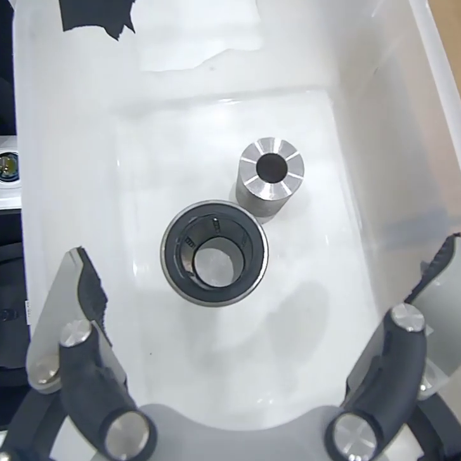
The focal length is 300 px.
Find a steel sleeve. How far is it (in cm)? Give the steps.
Pixel: (255, 184)
Edge pixels: (242, 152), (290, 197)
Apparent span = √((290 - 242)² + (197 - 152)²) = 66 px
Real span ≈ 3.8 cm
Distance from the camera = focal length × real span / apparent span = 300 × 3.8 / 66 = 17.3 cm
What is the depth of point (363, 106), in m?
0.20
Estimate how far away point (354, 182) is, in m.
0.23
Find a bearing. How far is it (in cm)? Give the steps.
Pixel: (175, 262)
Edge pixels: (160, 253), (267, 253)
Apparent span = 267 - 160 = 107 px
Real span ≈ 5.1 cm
Distance from the camera = focal length × real span / apparent span = 300 × 5.1 / 107 = 14.3 cm
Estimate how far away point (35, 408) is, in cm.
7.7
